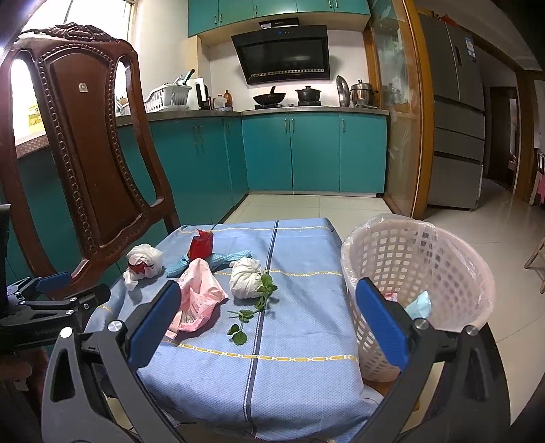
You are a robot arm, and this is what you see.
Q: Assess: is the white cloth near <245, 280> narrow enough for a finger spread of 20 mm? Reply YES or NO.
A: NO.
Q: Would carrying the white cloth near <245, 280> to the white basket near <167, 94> move it farther from the camera or closer to the camera?
A: Farther.
Q: To get to the white cloth near <245, 280>, what vertical direction in the photo does the white basket near <167, 94> need to move in?
A: Down.
